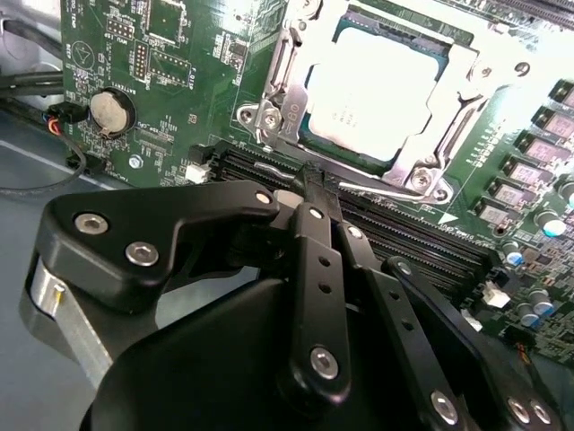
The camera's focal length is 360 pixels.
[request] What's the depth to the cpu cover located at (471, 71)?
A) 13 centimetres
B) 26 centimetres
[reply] A
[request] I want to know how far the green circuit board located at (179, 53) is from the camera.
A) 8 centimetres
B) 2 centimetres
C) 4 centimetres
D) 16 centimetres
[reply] D
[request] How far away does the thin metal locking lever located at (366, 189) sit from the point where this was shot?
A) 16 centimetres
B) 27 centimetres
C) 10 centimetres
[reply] A
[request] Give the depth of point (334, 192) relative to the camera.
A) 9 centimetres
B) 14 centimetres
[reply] B
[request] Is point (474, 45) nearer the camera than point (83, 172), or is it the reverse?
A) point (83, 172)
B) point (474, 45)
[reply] B
